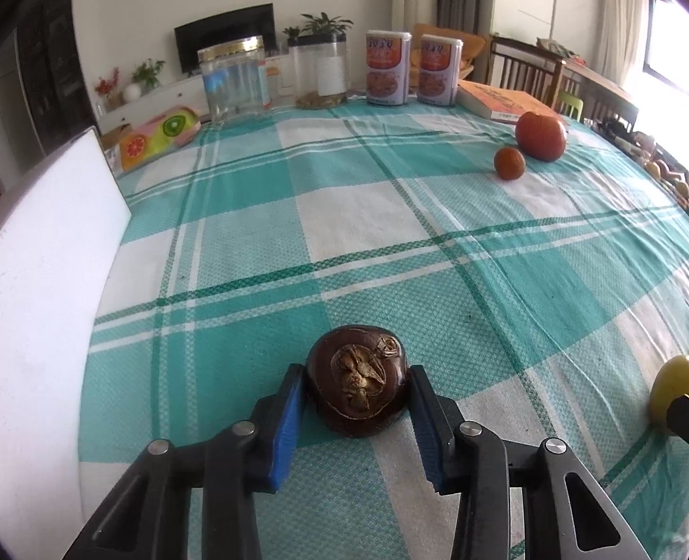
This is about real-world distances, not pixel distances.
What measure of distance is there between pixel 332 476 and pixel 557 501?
84mm

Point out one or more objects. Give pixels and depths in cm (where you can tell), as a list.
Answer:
- fruit-print box (158,136): 29.5 cm
- dark brown mangosteen (358,386): 10.1 cm
- white board (38,286)
- book (496,105): 35.5 cm
- green checked tablecloth (406,248): 17.8 cm
- large red-orange fruit (541,136): 25.2 cm

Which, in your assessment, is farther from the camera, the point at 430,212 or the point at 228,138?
the point at 228,138

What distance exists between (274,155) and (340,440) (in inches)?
10.24

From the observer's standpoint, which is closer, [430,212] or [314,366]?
[314,366]

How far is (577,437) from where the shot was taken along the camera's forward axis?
0.093m

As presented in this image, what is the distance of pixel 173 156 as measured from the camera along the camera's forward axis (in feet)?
0.995

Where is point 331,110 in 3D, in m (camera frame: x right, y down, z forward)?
(-0.020, -0.232, 0.357)

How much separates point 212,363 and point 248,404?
0.030 metres

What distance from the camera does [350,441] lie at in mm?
107

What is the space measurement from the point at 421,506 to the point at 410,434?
0.105 ft

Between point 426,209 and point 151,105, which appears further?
point 151,105

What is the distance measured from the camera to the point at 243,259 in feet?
0.580

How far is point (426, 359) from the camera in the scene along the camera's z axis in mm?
130

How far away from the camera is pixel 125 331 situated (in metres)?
0.143

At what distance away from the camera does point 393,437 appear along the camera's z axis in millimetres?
107

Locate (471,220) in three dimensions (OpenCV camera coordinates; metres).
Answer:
(0.091, -0.044, 0.196)

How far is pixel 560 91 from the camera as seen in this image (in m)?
1.329
